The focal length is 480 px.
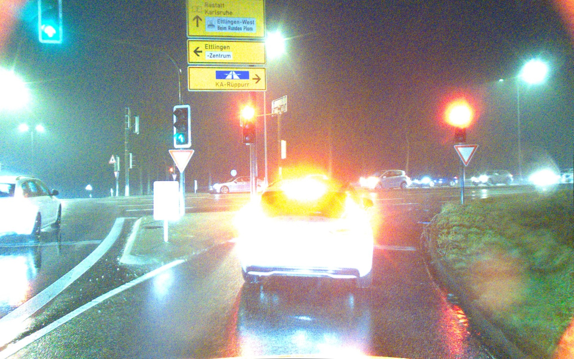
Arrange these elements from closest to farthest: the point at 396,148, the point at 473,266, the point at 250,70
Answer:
the point at 473,266 → the point at 250,70 → the point at 396,148

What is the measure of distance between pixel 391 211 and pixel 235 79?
7571mm

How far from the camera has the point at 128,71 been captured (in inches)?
381

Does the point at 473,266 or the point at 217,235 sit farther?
the point at 217,235

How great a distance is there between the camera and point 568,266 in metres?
7.33

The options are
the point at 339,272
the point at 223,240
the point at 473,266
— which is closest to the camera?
the point at 339,272

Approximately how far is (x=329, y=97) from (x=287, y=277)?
46097 millimetres

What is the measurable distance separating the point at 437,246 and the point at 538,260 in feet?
7.54

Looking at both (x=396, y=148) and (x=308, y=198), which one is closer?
(x=308, y=198)

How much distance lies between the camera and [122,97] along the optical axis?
9830 millimetres

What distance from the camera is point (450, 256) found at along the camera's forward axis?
8.18 meters

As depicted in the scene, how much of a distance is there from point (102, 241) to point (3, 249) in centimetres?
197

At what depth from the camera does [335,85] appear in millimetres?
52438

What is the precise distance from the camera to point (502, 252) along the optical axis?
8319mm

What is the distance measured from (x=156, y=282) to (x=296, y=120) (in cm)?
5802

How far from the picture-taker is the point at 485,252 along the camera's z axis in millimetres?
8230

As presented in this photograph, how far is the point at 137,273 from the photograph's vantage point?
7.39 meters

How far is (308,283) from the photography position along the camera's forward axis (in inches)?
229

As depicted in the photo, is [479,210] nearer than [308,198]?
No

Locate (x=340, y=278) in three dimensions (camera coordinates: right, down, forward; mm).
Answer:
(583, 1169, 5803)

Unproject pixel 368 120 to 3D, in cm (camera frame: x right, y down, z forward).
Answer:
(1037, -719, 6488)

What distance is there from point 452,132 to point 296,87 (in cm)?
614

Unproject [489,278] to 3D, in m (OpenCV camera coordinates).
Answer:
(2.64, 1.30, 6.44)
